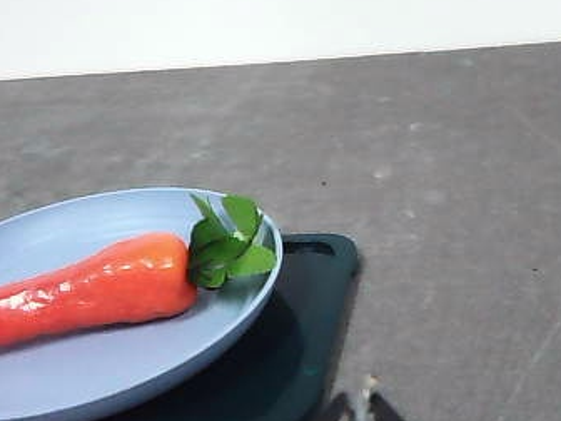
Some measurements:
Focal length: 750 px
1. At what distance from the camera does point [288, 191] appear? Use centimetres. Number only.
51
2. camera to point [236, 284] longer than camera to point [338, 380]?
yes
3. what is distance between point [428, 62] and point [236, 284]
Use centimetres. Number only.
41
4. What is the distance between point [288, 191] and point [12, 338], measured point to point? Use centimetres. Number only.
21
